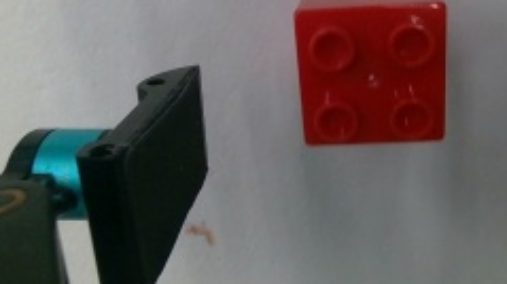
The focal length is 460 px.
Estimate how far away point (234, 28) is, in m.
0.140
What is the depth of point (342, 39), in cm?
9.2
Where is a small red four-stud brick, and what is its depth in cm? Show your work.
Position in the image: (372, 64)
Endpoints: (298, 65), (445, 60)
Size in the image = √((445 - 298)² + (65 - 60)²) = 147 px
Real size ≈ 3.0 cm
Distance from the camera = focal length × real size / size in the image = 460 × 3.0 / 147 = 9.4 cm
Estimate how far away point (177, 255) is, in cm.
16.6
